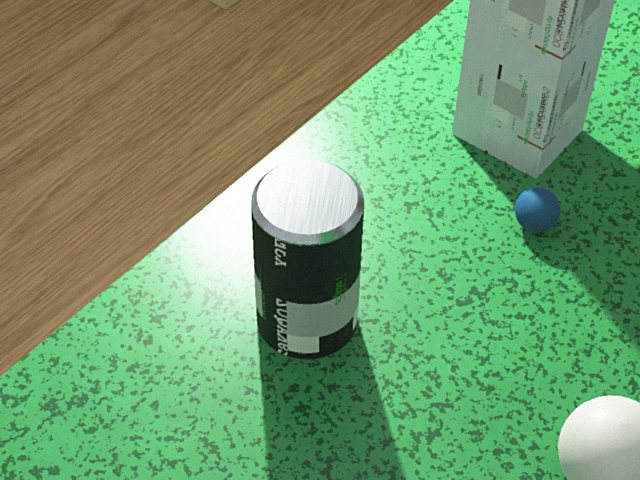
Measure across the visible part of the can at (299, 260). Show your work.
Physical size ≈ 6.4 cm
Endpoints: (253, 260), (360, 260)
Size in the image = 360 - 253 = 107 px
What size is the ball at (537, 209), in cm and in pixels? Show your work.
Physical size ≈ 3.0 cm
Endpoints: (515, 209), (560, 209)
Size in the image = 560 - 515 = 45 px
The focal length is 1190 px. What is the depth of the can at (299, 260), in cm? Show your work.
Distance = focal length × physical size / size in the image = 1190 × 6.4 / 107 = 71.2 cm
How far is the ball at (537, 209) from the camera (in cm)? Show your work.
Distance = focal length × physical size / size in the image = 1190 × 3.0 / 45 = 79.3 cm
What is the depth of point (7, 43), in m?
2.212
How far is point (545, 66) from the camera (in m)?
0.789
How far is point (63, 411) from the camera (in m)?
0.733
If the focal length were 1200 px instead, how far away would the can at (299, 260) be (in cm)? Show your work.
Distance = focal length × physical size / size in the image = 1200 × 6.4 / 107 = 71.8 cm
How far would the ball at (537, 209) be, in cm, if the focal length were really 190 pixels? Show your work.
Distance = focal length × physical size / size in the image = 190 × 3.0 / 45 = 12.7 cm
